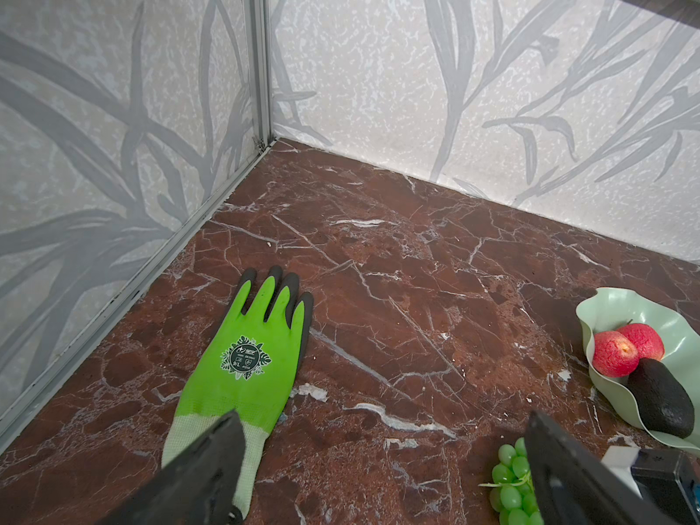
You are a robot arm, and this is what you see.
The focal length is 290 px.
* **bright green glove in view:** True.
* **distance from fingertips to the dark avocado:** 43.5 cm.
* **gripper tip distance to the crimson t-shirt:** Not found.
